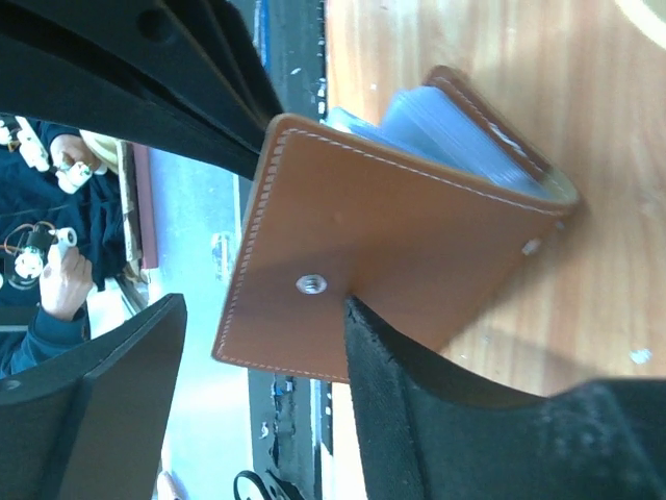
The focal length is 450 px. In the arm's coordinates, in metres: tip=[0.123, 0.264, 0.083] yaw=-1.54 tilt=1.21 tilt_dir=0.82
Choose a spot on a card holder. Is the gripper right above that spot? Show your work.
Card holder: at (378, 226)
Going straight down, the gripper lands at: (265, 305)
Offset right in the picture: about 0.031 m
Offset up in the picture: about 0.028 m
Picture right, in the arm's axes = (cos(yaw), sin(yaw)) = (cos(-1.54), sin(-1.54)) = (0.031, -1.000)
Picture up, in the arm's axes = (-sin(yaw), cos(yaw)) = (1.000, 0.031)
Move = offset right * picture right + offset up * picture up = 0.031 * (0.031, -1.000) + 0.028 * (1.000, 0.031) = (0.029, -0.030) m
New position = tip + move = (0.123, 0.264) + (0.029, -0.030) = (0.152, 0.234) m
Distance to move = sqrt(0.029^2 + (-0.030)^2) = 0.042 m
Lined up (within 0.02 m)? 0.042 >= 0.02, so no
